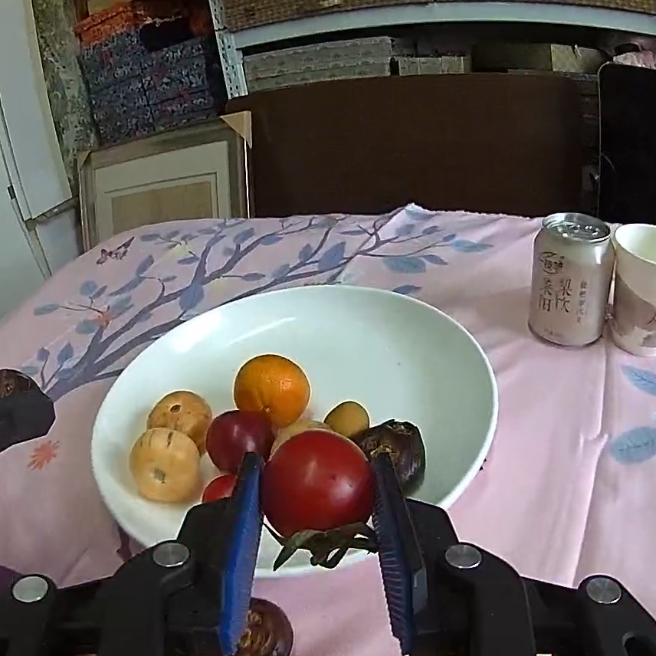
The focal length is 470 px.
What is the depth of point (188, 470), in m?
0.247
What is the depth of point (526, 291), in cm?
39.5
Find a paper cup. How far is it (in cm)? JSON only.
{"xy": [654, 314], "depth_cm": 27.4}
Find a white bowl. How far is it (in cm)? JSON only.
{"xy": [382, 349], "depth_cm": 34.7}
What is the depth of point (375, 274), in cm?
45.1
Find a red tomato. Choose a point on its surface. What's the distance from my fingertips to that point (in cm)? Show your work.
Where the fingertips would meet: pixel (322, 478), depth ≈ 12.9 cm
Red tomato: pixel (317, 480), depth ≈ 11.0 cm
Ahead = object depth - fingertip depth = 11.0 - 12.9 = -1.9 cm
Right of the fingertips ≈ -0.1 cm
Down from the fingertips ≈ -0.5 cm
Total distance = √(ahead² + right² + down²) = √((-1.9)² + (-0.1)² + (-0.5)²) = 2.0 cm
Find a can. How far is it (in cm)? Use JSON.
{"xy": [573, 255], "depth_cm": 28.9}
